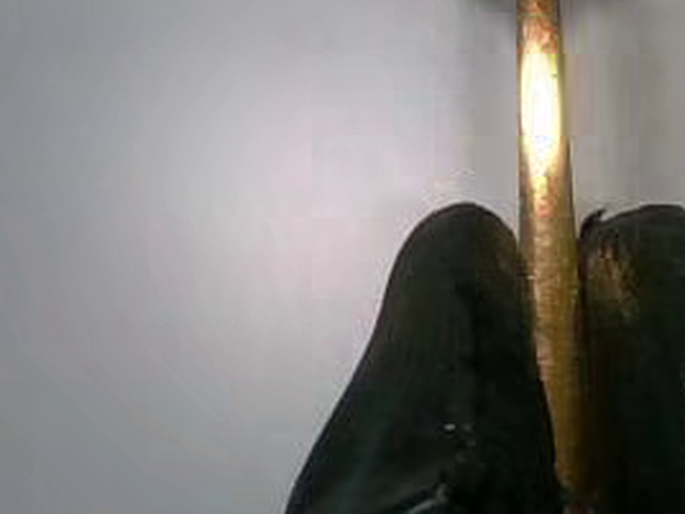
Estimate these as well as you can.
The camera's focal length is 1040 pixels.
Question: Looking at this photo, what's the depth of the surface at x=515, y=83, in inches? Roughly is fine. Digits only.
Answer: 5

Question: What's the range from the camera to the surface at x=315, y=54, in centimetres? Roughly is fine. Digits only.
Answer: 12

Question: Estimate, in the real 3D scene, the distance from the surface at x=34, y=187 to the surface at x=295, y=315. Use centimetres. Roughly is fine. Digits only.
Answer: 3

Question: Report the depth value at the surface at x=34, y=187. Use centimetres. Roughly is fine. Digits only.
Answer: 12

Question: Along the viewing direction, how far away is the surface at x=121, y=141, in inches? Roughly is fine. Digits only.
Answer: 5

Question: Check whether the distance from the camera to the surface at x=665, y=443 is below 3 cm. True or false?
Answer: false

